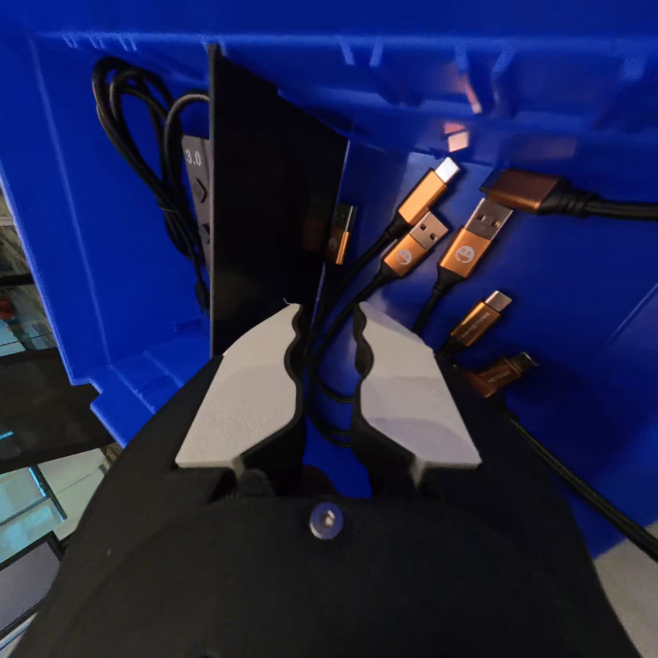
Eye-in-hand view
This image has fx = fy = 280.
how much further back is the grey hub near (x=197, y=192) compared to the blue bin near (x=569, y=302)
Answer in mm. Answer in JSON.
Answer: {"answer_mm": 39}
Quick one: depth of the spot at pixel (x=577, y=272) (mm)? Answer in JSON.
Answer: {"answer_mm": 104}
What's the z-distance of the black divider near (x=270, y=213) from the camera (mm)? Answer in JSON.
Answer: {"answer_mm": 117}
